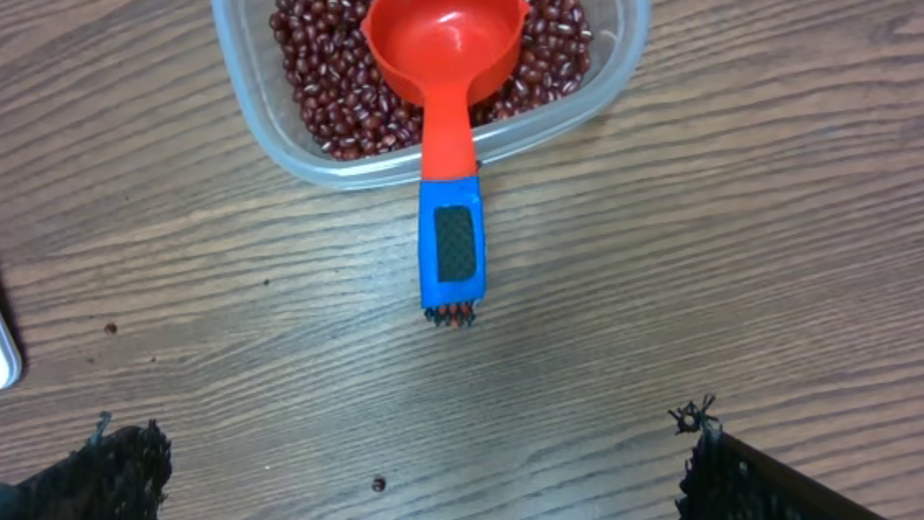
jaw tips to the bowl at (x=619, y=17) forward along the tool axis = 15 cm
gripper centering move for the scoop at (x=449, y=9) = 1 cm to the right; 7 cm up
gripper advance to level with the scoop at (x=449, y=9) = 19 cm
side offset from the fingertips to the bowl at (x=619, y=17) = 7 cm to the right
